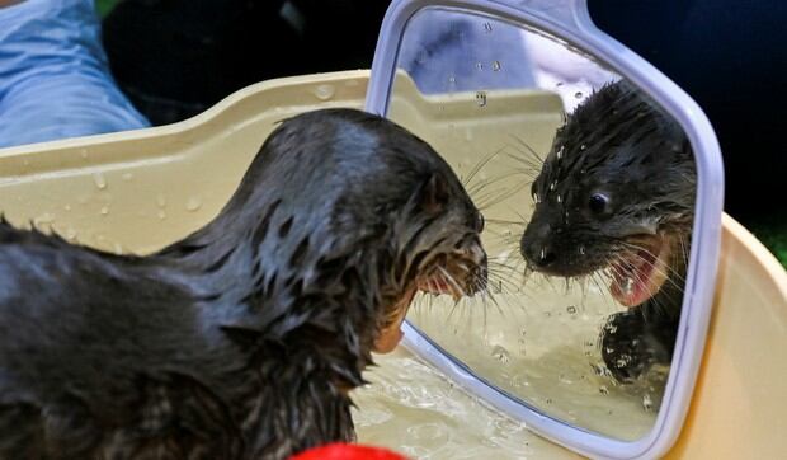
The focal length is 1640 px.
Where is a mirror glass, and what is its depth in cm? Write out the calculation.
Pixel: (555, 217)
Endpoints: (482, 15), (631, 439)
Apparent size = sqrt((631 - 482)**2 + (439 - 15)**2) = 449 px
Real size ~ 22.0 cm
Depth = focal length * real size / apparent size = 1640 * 22.0 / 449 = 80.4 cm
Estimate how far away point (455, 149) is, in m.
0.856
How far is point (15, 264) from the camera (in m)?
0.606
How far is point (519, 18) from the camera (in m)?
0.775
